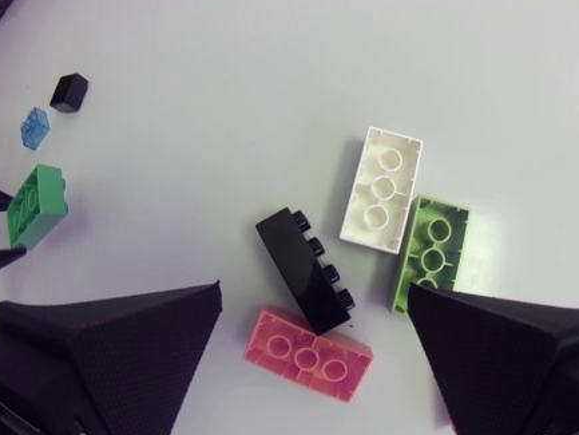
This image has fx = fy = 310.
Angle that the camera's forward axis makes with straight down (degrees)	12
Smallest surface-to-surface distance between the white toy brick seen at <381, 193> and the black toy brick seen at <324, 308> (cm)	1
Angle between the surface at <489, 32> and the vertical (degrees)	90
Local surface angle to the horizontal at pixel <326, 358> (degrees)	6
